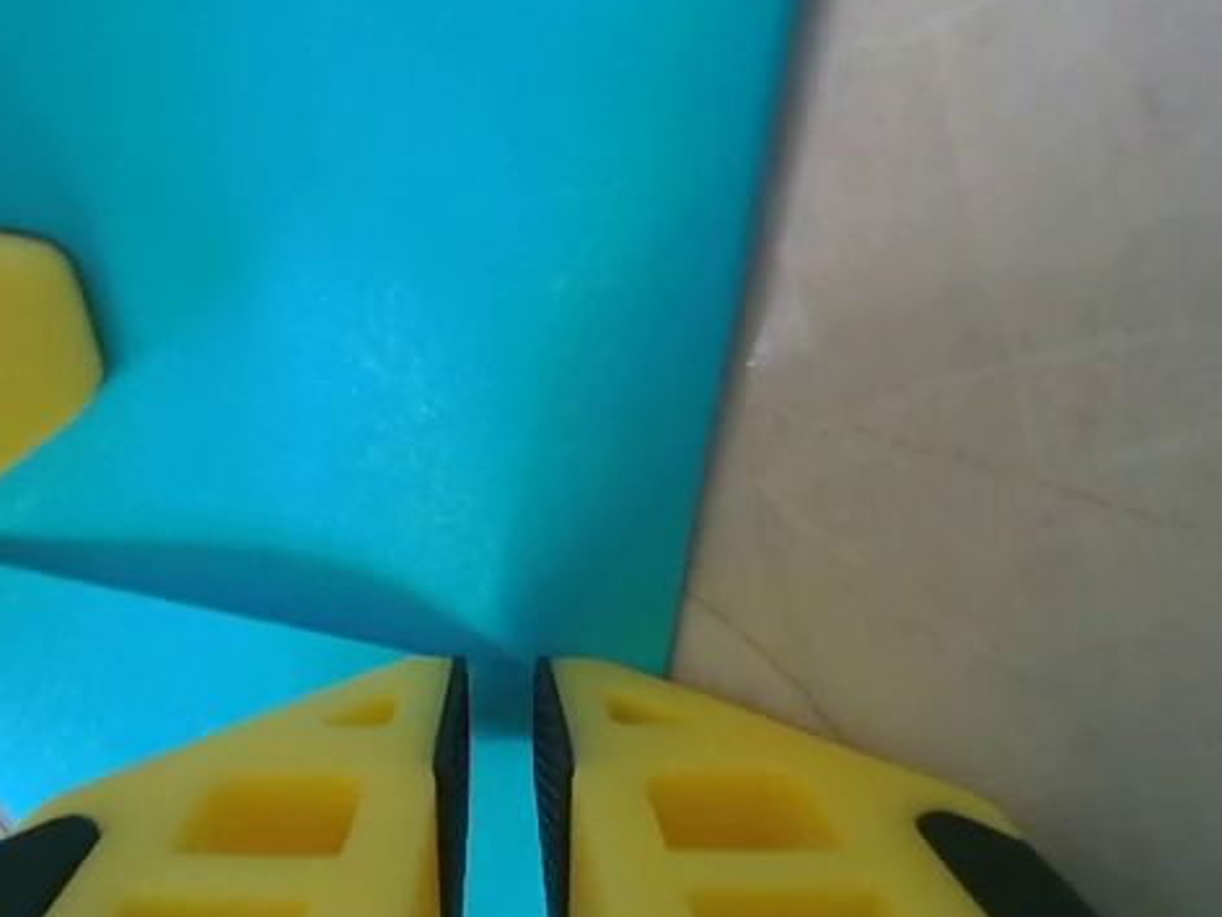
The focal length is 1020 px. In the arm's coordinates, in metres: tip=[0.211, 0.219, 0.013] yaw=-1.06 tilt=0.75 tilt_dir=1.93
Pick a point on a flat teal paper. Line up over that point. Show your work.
Flat teal paper: at (317, 167)
Going straight down, the gripper lands at: (502, 707)
Error right in the image: about -0.017 m
Error up in the image: about 0.048 m
Image right, in the arm's axes = (cos(yaw), sin(yaw)) = (cos(-1.06), sin(-1.06)) = (0.489, -0.872)
Image up, in the arm's axes = (-sin(yaw), cos(yaw)) = (0.872, 0.489)
Move = error right * image right + error up * image up = -0.017 * (0.489, -0.872) + 0.048 * (0.872, 0.489) = (0.034, 0.038) m
New position = tip + move = (0.211, 0.219) + (0.034, 0.038) = (0.245, 0.257) m
Length of the move = sqrt(0.034^2 + 0.038^2) = 0.051 m
Already lined up (within 0.02 m)? 0.051 >= 0.02, so no
